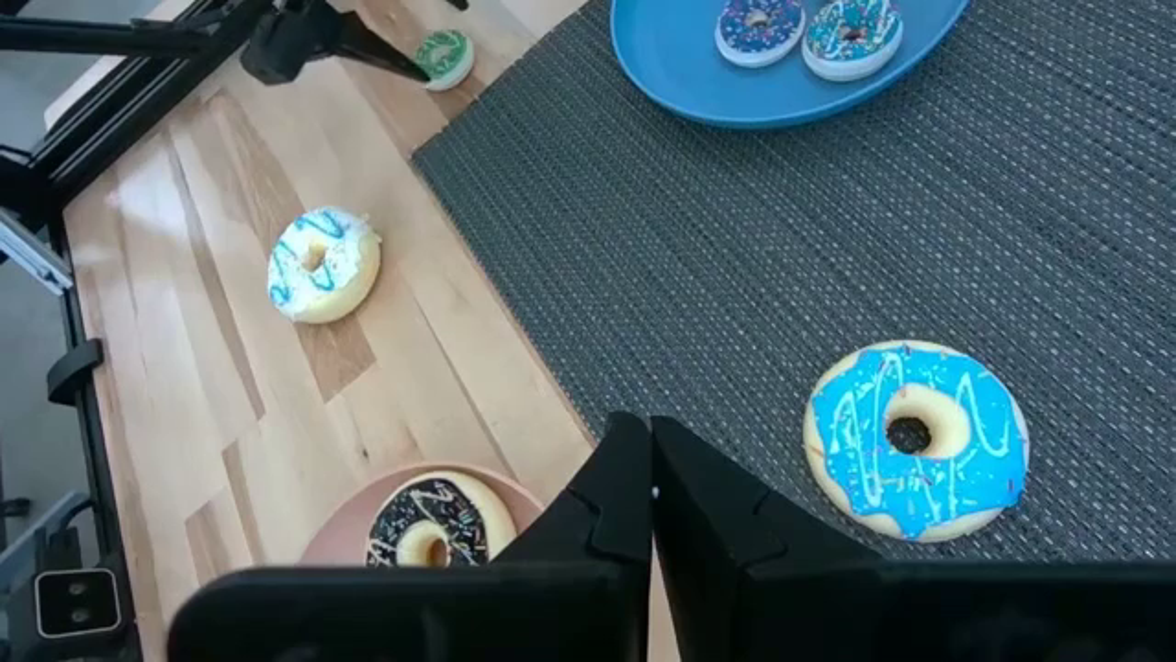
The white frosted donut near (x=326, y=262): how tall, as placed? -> 1.3 inches
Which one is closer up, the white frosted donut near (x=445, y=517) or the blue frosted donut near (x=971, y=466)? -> the blue frosted donut
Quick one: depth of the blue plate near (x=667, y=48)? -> 14.9 inches
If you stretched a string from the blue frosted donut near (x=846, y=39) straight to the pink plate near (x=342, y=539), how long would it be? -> 15.1 inches
